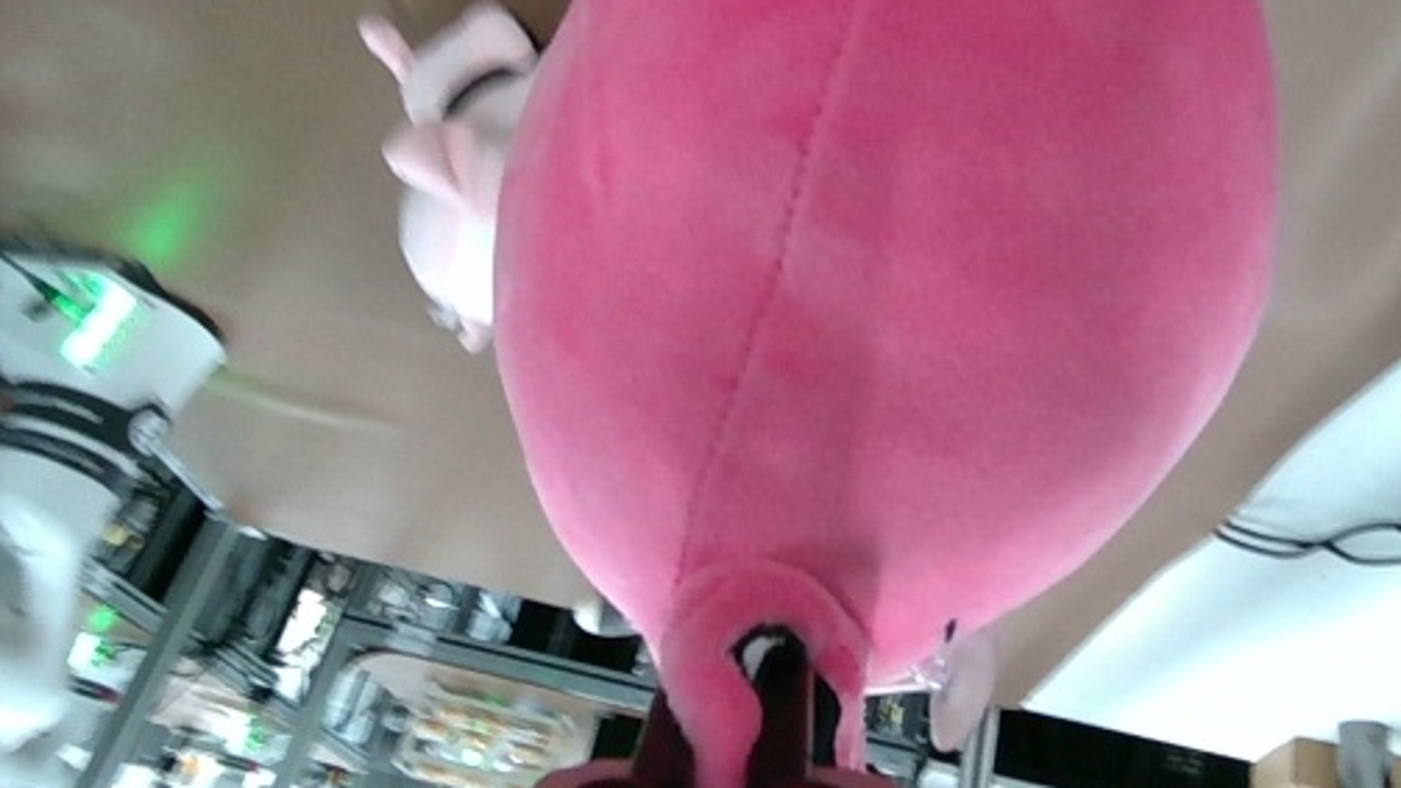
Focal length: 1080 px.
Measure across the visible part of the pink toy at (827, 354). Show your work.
Actual size: about 12.4 cm
Opposite edges: (524, 114), (1085, 558)
Apparent size = sqrt((1085 - 524)^2 + (558 - 114)^2) = 715 px
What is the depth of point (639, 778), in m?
0.12
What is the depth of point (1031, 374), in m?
0.17
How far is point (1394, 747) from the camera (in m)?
1.41
